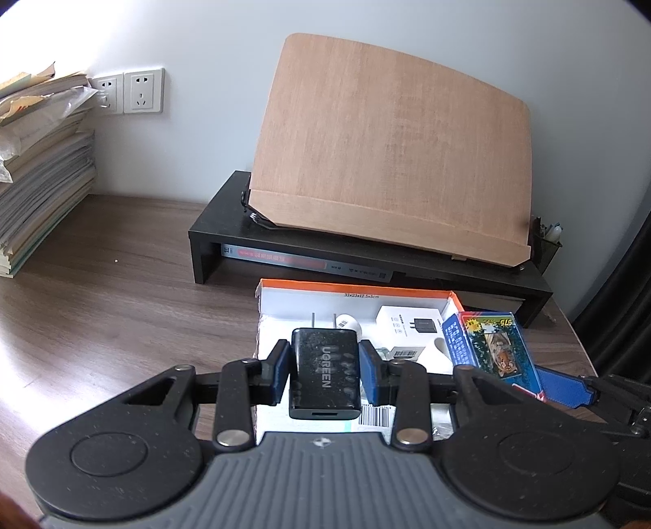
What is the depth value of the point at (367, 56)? 32.7 centimeters
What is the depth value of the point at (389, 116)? 33.8 centimeters
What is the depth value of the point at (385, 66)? 33.0 centimeters
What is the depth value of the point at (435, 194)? 35.2 centimeters
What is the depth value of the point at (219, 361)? 27.7 centimeters
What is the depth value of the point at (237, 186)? 40.9 centimeters
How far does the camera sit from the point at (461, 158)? 35.0 centimeters
